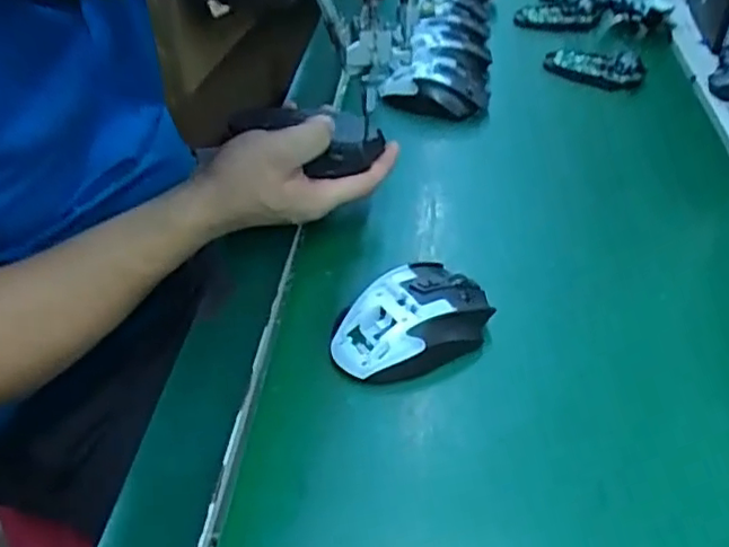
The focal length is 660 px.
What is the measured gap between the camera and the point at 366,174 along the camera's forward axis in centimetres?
52.3

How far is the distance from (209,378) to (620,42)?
0.782m

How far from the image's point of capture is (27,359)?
445mm

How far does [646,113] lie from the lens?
0.739 m

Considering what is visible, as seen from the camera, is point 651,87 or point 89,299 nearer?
point 89,299

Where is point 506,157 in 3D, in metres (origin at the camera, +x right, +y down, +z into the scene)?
(0.138, -0.111, 0.643)

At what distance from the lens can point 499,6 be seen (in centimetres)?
98.2

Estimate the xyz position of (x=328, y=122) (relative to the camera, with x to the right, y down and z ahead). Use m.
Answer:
(-0.025, -0.109, 0.497)

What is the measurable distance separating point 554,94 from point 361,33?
372 mm

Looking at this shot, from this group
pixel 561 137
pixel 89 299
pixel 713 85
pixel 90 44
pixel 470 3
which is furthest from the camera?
pixel 470 3

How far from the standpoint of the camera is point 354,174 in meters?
0.523

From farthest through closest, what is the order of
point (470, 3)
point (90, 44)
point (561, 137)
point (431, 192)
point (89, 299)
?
point (470, 3), point (561, 137), point (431, 192), point (90, 44), point (89, 299)

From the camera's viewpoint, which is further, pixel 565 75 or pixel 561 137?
pixel 565 75

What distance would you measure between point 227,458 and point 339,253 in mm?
213

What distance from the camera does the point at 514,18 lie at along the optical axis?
94.1cm

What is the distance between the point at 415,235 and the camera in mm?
550

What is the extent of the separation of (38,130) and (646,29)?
2.652ft

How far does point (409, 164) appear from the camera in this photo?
2.067 feet

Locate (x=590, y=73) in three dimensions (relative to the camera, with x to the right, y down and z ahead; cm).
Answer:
(27.2, -23.8, 79.7)

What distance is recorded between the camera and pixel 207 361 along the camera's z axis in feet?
1.406

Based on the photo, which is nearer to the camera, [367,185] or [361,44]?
[361,44]

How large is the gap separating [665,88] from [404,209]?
417 mm

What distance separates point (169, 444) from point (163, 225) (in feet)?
0.535
